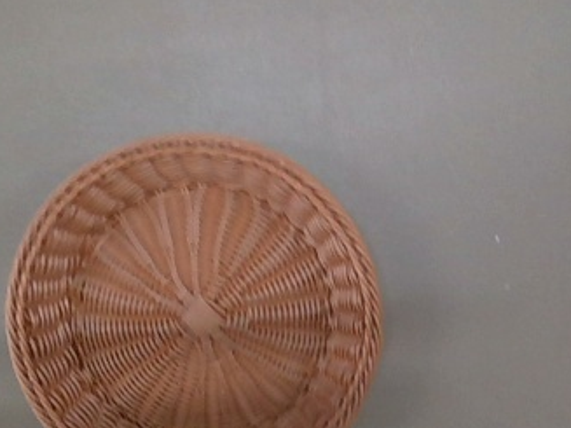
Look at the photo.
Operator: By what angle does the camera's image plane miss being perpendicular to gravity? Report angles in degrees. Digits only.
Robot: 3
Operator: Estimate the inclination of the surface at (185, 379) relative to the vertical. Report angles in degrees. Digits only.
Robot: 88
